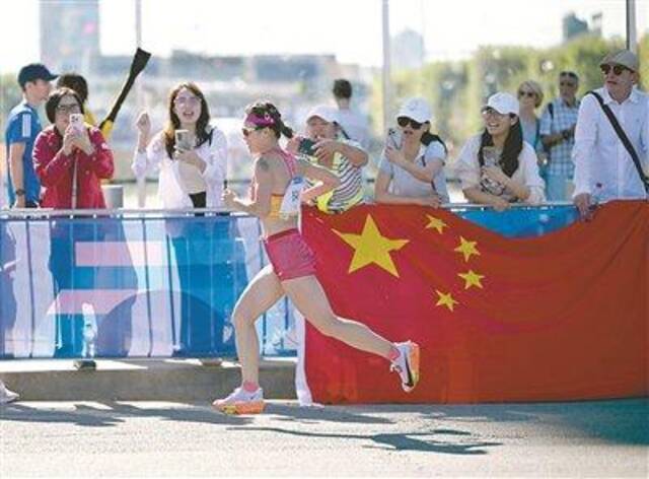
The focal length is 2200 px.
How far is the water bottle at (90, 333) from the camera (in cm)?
1421.9
